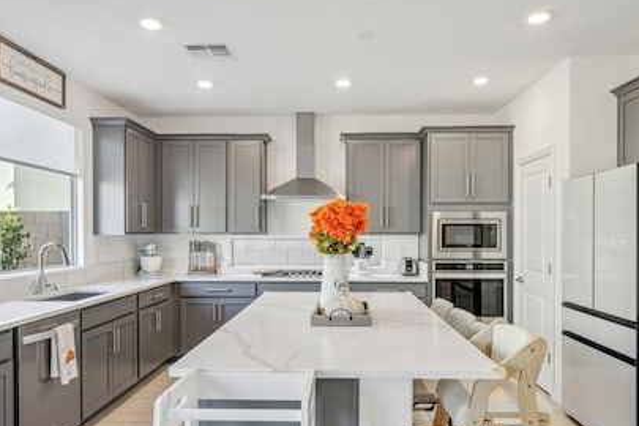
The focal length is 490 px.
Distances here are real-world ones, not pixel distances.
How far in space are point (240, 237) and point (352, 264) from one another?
4.33 ft

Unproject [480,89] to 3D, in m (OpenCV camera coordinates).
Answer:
(1.49, -1.14, 4.58)

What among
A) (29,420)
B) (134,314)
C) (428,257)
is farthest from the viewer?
(428,257)

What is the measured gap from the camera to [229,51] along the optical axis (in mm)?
3639

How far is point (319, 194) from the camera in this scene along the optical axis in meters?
5.18

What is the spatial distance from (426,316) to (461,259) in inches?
89.3

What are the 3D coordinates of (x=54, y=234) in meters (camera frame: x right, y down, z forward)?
(-2.24, 0.19, 4.18)

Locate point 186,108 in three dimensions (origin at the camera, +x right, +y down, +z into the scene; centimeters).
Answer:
(-141, -111, 532)

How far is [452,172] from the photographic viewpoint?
498 cm

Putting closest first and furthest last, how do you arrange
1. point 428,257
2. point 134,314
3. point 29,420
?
point 29,420
point 134,314
point 428,257

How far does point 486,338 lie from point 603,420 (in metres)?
1.41

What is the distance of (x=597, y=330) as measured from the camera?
304 cm

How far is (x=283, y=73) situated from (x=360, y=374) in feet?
10.1

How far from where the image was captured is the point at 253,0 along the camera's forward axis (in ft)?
9.38

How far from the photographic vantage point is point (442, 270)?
4.84 metres

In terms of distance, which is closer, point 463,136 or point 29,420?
point 29,420

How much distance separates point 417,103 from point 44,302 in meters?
3.78

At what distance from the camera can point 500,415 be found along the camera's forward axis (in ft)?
5.77

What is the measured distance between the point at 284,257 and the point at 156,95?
2154 mm

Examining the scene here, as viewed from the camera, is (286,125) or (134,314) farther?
(286,125)

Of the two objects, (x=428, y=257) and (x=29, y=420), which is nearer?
(x=29, y=420)

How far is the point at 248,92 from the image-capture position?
185 inches

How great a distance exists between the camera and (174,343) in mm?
4936
